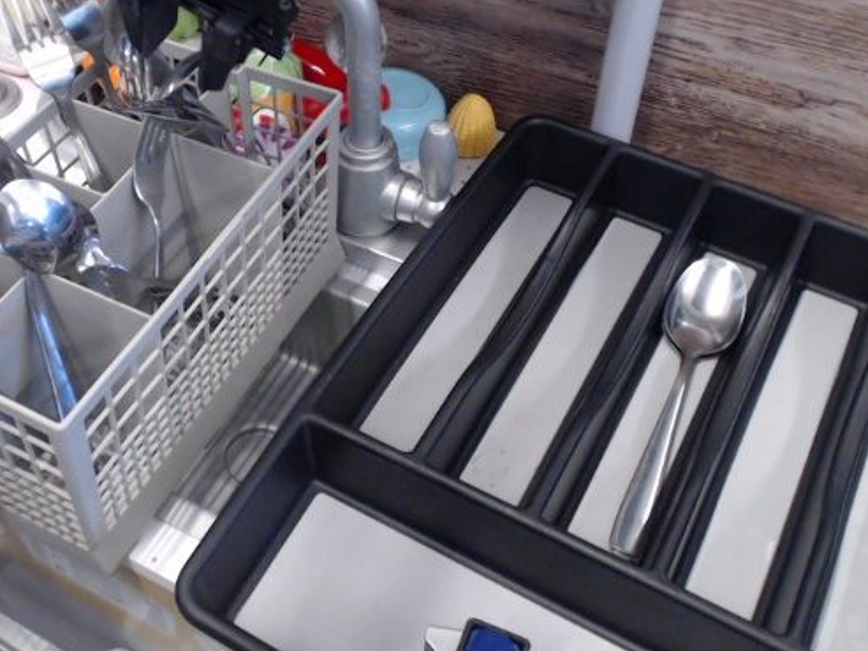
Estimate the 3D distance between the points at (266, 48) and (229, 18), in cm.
2.1
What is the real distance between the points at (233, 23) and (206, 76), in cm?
4.0
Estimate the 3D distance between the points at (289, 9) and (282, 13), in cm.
0.4
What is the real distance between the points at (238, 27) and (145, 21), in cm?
5.5
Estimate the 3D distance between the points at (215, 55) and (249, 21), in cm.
2.2
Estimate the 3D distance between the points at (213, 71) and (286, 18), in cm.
5.4
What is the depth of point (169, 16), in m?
0.515
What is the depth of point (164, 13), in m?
0.506
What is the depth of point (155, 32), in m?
0.509
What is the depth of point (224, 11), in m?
0.470
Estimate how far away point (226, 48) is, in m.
0.469
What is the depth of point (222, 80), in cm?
49.3
